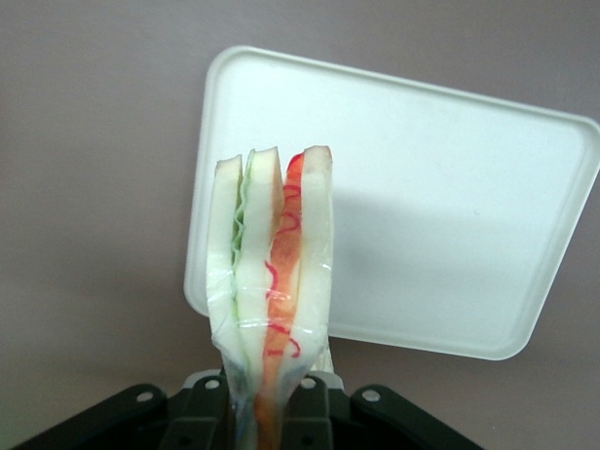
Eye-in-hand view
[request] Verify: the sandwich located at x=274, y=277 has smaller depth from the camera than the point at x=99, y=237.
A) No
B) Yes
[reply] B
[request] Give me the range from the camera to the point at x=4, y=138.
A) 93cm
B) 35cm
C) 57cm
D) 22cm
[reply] B
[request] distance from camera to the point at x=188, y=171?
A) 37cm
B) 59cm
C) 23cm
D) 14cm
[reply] A
